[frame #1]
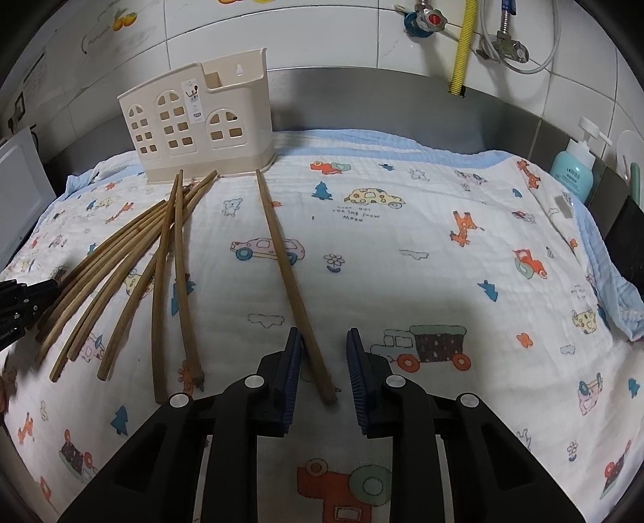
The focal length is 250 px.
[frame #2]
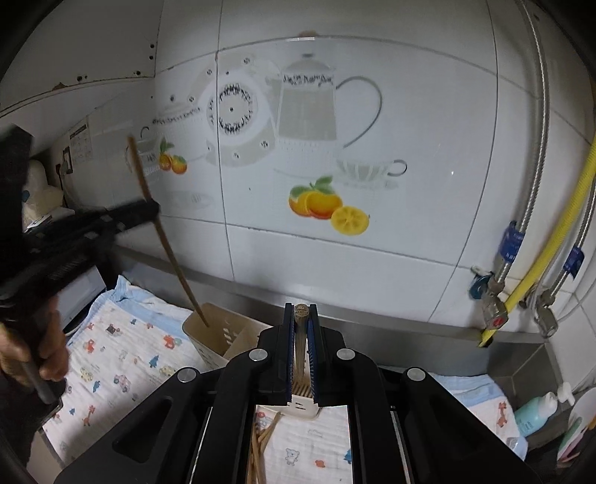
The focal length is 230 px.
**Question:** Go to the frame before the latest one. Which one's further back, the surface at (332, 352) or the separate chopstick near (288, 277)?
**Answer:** That's the separate chopstick near (288, 277).

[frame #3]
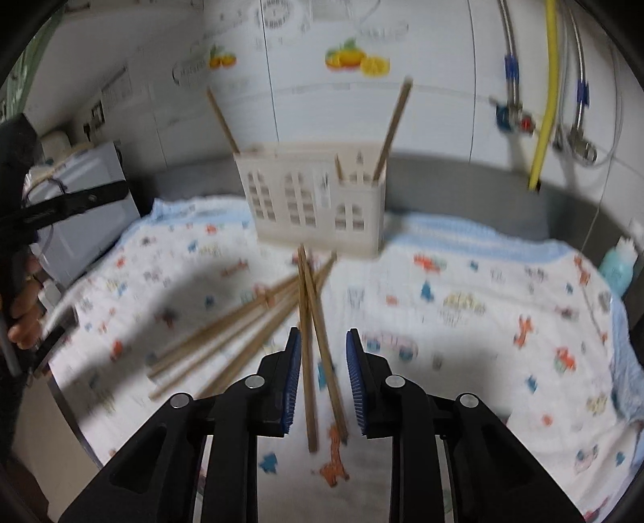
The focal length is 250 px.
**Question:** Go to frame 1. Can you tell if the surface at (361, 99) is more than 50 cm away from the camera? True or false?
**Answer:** False.

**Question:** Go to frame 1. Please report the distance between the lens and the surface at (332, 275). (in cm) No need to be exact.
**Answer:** It's 16 cm away.

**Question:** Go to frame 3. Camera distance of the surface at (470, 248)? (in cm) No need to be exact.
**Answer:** 33 cm from the camera.

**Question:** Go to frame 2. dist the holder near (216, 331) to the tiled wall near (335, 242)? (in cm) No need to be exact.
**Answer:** Around 22 cm, point to point.

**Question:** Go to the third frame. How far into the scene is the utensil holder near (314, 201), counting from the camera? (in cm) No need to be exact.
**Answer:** The camera is 29 cm from the utensil holder near (314, 201).

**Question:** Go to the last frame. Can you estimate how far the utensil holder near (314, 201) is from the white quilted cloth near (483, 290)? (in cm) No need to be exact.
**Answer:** My estimate is 24 cm.

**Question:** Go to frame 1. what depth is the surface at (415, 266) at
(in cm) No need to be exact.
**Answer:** About 16 cm from the camera.

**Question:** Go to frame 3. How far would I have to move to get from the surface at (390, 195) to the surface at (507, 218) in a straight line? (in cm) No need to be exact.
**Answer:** Straight line: 22 cm.

